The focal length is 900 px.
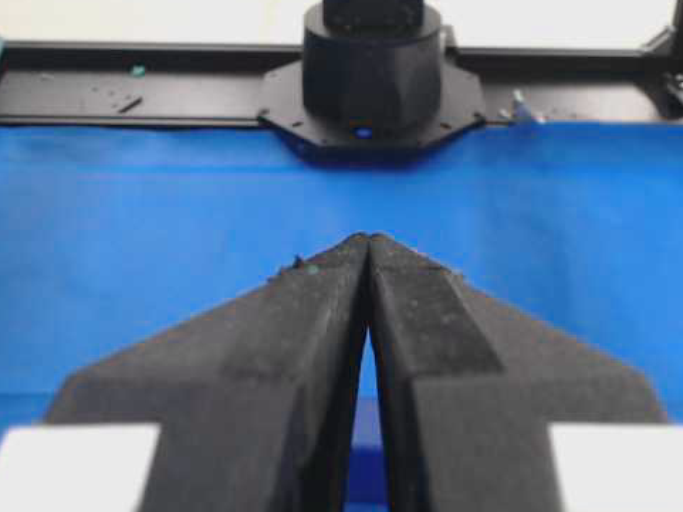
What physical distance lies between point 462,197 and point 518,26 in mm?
1551

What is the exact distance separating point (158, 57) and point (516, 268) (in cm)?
45.8

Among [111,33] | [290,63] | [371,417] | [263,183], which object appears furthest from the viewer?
[111,33]

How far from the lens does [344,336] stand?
0.419 ft

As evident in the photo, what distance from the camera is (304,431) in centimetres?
9.9

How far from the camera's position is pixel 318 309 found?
0.385 feet

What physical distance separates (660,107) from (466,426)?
81.3 centimetres

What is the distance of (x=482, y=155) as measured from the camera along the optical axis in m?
0.75

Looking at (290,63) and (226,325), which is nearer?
(226,325)

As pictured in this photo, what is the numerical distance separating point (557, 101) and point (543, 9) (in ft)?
4.93

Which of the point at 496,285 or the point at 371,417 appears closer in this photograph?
the point at 371,417

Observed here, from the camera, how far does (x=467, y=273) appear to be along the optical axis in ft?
2.05

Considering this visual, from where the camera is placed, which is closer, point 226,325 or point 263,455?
point 263,455

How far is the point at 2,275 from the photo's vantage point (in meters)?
0.62

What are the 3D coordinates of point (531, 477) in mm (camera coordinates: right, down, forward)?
(17, 20, 80)

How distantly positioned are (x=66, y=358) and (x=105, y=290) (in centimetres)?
7.0

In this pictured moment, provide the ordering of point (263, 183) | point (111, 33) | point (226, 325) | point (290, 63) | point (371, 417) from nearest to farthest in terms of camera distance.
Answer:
point (226, 325)
point (371, 417)
point (263, 183)
point (290, 63)
point (111, 33)

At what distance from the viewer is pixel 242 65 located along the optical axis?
2.945ft

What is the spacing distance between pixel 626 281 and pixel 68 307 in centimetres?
37.6

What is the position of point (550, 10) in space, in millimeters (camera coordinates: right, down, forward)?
(520, -612, 2224)

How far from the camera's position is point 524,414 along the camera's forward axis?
0.09 m

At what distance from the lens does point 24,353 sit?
55.9cm

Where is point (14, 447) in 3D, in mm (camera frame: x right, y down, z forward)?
(-28, 17, 79)
